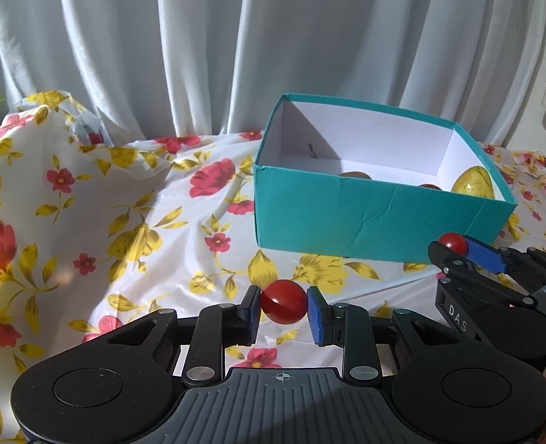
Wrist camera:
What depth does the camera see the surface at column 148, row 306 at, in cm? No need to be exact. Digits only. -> 25
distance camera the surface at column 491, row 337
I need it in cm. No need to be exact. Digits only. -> 9
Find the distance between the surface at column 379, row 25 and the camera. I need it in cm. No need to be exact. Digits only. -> 37
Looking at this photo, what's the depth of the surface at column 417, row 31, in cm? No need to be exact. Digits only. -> 38
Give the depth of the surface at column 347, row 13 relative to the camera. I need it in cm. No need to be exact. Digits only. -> 36
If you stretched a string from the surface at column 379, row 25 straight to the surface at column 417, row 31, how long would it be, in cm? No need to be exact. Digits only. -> 8
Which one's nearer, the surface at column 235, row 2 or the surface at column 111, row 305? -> surface at column 111, row 305
